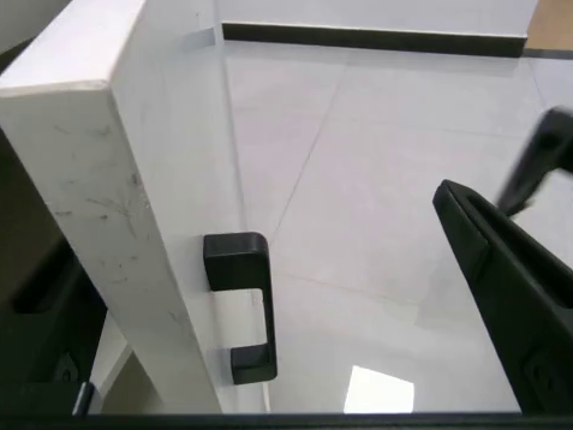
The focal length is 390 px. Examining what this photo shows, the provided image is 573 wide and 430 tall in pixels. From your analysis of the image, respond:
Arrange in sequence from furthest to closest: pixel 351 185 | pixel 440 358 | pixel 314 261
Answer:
pixel 351 185, pixel 314 261, pixel 440 358

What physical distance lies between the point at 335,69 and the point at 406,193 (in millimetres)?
764

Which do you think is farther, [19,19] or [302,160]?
[302,160]

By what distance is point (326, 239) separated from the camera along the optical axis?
103.7cm

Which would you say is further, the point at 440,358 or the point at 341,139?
the point at 341,139

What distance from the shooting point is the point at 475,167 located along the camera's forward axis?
1.25 meters

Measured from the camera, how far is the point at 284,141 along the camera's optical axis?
1.33 metres

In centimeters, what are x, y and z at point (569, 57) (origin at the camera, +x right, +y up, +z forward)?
(125.0, 69.9, 185.4)

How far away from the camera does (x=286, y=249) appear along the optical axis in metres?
1.01

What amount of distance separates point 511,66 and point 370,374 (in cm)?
157.4

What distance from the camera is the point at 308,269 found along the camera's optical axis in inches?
38.10

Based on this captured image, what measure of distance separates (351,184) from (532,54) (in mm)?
1326

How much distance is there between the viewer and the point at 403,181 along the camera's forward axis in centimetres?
120.0

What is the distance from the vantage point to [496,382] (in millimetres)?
781

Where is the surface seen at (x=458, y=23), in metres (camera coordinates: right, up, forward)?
(0.769, 0.864, 1.855)

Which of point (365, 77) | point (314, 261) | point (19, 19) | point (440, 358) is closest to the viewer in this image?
point (19, 19)

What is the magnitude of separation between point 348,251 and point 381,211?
0.17m

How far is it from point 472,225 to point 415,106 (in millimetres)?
1514

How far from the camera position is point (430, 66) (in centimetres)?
176.2

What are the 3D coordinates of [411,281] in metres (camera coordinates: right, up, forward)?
(0.289, -0.157, 0.947)

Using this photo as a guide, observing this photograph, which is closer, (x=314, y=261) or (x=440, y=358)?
(x=440, y=358)

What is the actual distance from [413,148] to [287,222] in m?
0.53

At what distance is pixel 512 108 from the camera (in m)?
1.51
